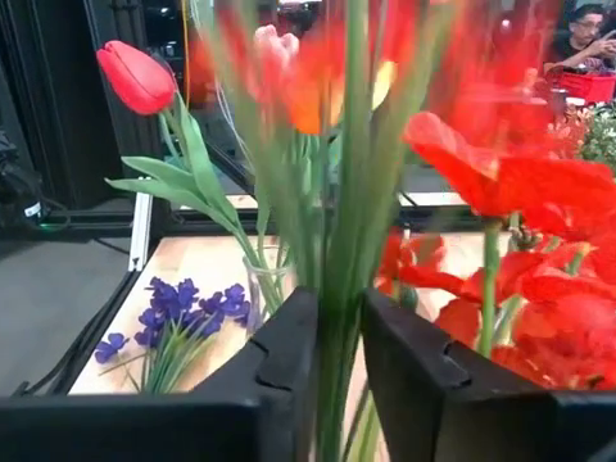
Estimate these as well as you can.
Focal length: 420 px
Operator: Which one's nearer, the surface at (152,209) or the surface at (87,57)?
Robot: the surface at (152,209)
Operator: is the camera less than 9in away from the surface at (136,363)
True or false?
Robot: false
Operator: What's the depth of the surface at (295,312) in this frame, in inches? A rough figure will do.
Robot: roughly 3in
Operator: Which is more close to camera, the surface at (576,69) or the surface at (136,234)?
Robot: the surface at (136,234)
